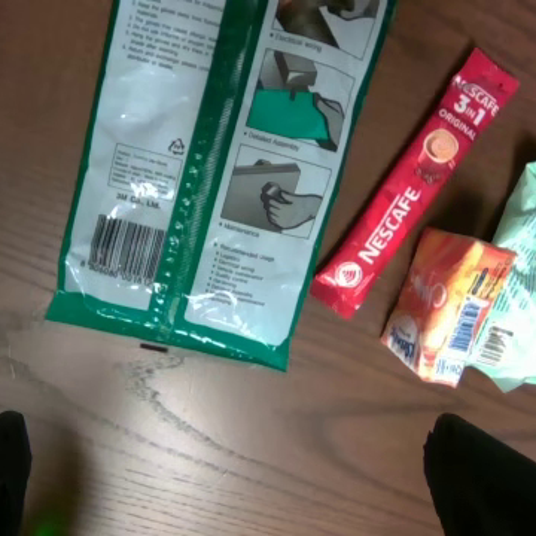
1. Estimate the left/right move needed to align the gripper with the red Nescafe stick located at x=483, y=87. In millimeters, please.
right 136 mm
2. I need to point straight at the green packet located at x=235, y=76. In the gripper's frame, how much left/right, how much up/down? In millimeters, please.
right 6 mm and up 52 mm
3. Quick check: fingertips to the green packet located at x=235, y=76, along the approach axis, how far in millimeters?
184 mm
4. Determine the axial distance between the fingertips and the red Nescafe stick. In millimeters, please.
198 mm
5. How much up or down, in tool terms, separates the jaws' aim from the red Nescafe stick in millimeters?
up 47 mm
